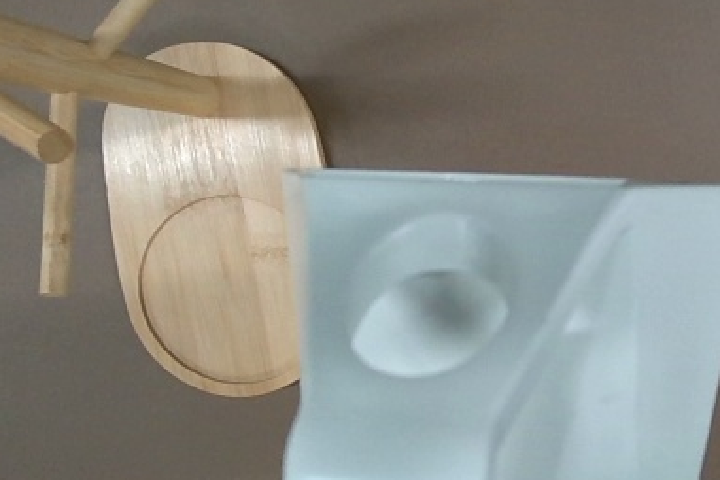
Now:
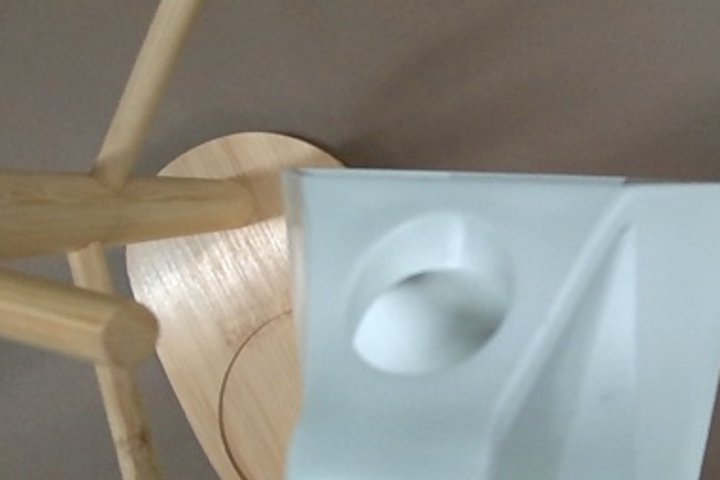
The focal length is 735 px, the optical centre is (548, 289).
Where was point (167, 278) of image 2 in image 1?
[132, 139]
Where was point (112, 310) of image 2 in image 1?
[51, 129]
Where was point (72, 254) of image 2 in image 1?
[54, 95]
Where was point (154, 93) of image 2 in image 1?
[147, 1]
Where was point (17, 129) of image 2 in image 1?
out of view
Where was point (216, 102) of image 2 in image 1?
[215, 13]
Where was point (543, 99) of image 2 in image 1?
[475, 93]
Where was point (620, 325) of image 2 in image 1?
moved
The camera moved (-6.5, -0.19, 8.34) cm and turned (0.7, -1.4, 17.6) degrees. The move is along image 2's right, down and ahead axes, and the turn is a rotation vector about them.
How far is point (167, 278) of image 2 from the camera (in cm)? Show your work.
In image 1: (132, 139)
Lens distortion: small
With the camera's turn undone = (132, 139) rotated by (-0.7, 1.4, -17.6) degrees = (132, 278)
Parallax in x = 132 - 167 = -35 px
Pixels from centre = 132 - 548 = -416 px
Depth = (focal length * move right - pixels from centre * move ahead) / parallax = (735 * (-6.5) - (-416) * 8.34) / (-35) = (-4777.5 - (-3469.44)) / (-35) = -1308.06 / (-35) = 37.4 cm
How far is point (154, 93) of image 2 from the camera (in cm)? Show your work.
In image 1: (147, 1)
Lens distortion: small
With the camera's turn undone = (147, 1) rotated by (-0.7, 1.4, -17.6) degrees = (106, 144)
Parallax in y = 144 - 93 = 51 px
Pixels from centre = 144 - 289 = -145 px
Depth = (focal length * move down - pixels from centre * move ahead) / parallax = (735 * (-0.19) - (-145) * 8.34) / 51 = (-139.65 - (-1209.3)) / 51 = 1069.65 / 51 = 21.0 cm
